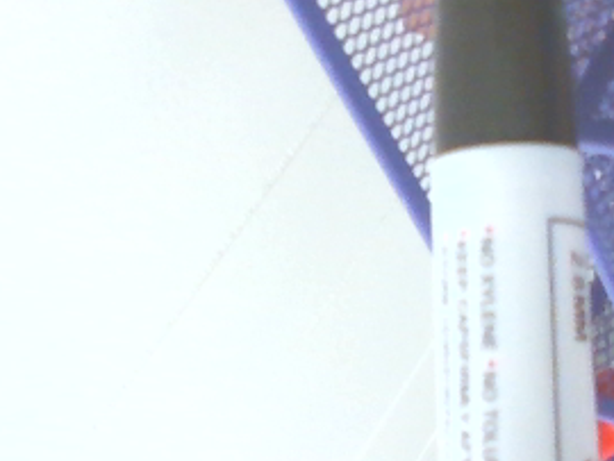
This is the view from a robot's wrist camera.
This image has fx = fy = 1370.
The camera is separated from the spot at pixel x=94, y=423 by 0.379 metres.
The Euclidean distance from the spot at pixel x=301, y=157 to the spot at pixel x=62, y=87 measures 0.120 metres.
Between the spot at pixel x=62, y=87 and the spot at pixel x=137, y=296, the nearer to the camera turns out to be the spot at pixel x=62, y=87.
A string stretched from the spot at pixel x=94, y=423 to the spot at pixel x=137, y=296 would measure 0.038 metres.
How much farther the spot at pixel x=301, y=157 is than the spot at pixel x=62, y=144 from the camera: 0.099 metres.
